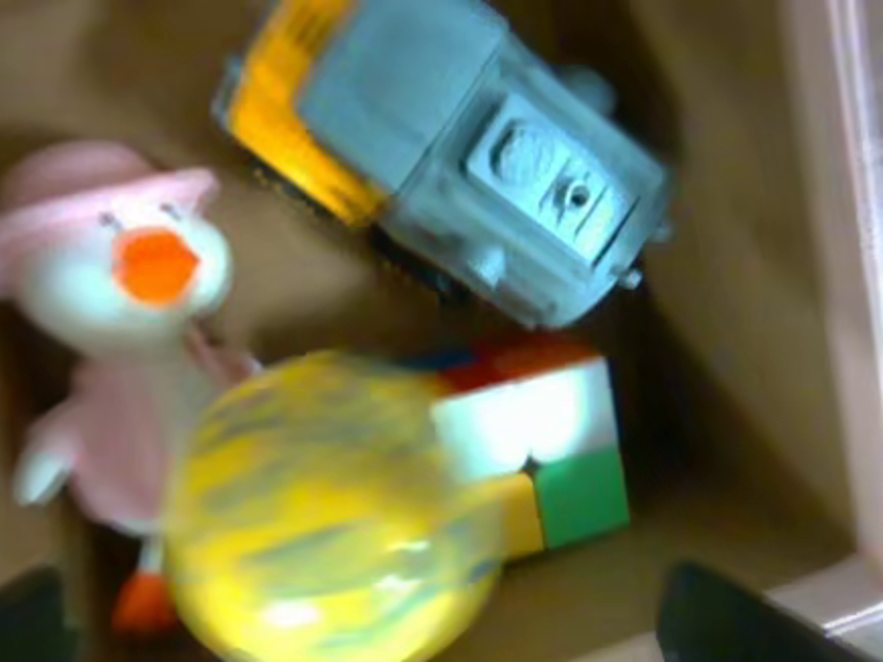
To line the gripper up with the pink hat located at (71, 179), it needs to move 0.069 meters to the left.
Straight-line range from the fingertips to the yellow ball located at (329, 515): 0.033 meters.
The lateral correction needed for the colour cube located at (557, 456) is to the right.
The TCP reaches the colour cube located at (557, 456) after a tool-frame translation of 0.048 meters to the right, 0.023 meters down and 0.071 meters forward.
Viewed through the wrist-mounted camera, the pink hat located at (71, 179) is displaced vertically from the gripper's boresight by 0.044 meters up.
